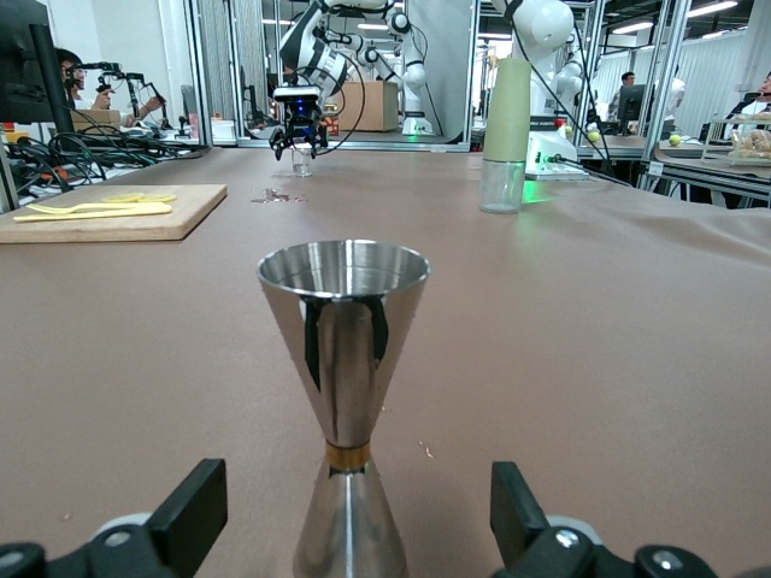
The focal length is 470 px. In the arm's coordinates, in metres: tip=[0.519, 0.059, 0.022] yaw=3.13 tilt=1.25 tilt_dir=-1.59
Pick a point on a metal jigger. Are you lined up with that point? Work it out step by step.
Metal jigger: at (343, 298)
Spot straight below the gripper: (360, 470)
Gap right in the image ≈ -0.001 m
Gap up in the image ≈ -0.027 m (as if seen from straight overhead; perspective puts the point's pixel above the landing spot)
Image right, in the arm's axes = (cos(yaw), sin(yaw)) = (cos(3.13), sin(3.13)) = (-1.000, 0.012)
Image up, in the arm's axes = (-sin(yaw), cos(yaw)) = (-0.012, -1.000)
Move = gap right × image right + gap up × image up = -0.001 × (-1.000, 0.012) + (-0.027) × (-0.012, -1.000) = (0.001, 0.027) m
Target = tip + move = (0.519, 0.059) + (0.001, 0.027) = (0.520, 0.086) m
Distance to move = √(0.001² + 0.027²) = 0.027 m
Lined up (within 0.02 m)? 0.027 ≥ 0.02, so no
